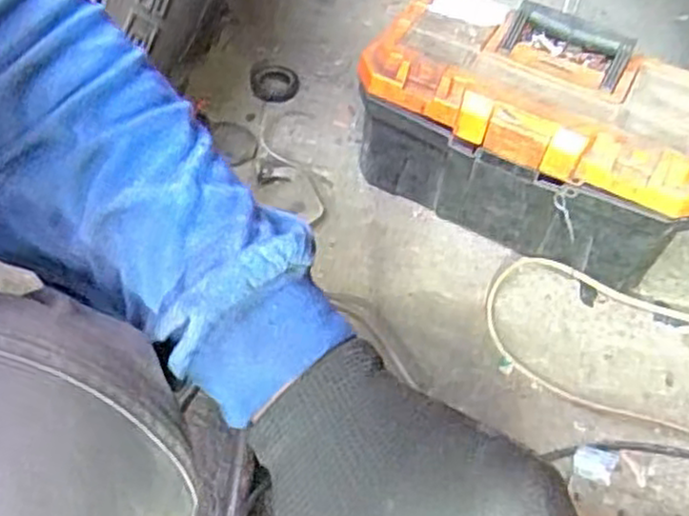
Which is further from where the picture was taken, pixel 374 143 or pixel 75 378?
pixel 374 143

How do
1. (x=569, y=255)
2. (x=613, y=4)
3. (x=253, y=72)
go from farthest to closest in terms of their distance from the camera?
1. (x=613, y=4)
2. (x=253, y=72)
3. (x=569, y=255)

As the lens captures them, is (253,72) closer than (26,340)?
No

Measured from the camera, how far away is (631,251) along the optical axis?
0.812 m

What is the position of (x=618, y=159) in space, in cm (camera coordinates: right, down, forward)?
(27.2, -9.8, 74.1)

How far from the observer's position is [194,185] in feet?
0.939

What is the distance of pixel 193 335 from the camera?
0.895ft

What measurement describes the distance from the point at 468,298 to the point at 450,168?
0.486 ft

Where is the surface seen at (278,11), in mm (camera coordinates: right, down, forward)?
(-105, -392, 1159)

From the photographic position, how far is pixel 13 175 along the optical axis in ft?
0.954

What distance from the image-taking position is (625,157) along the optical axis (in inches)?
29.08

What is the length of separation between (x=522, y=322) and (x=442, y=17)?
0.359 m

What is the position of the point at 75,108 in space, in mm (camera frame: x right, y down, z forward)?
(-104, -58, 280)

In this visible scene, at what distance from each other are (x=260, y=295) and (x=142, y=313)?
5.5cm

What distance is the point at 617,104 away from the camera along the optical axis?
2.548ft

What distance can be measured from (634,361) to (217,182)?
652 millimetres

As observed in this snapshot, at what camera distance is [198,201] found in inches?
11.23

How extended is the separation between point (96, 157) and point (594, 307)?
699 mm

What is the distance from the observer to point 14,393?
21.8cm

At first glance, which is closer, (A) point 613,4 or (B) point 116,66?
(B) point 116,66

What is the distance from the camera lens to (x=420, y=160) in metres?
0.850

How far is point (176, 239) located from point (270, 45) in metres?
0.954

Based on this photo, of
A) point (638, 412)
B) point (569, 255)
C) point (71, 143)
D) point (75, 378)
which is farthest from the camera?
point (569, 255)
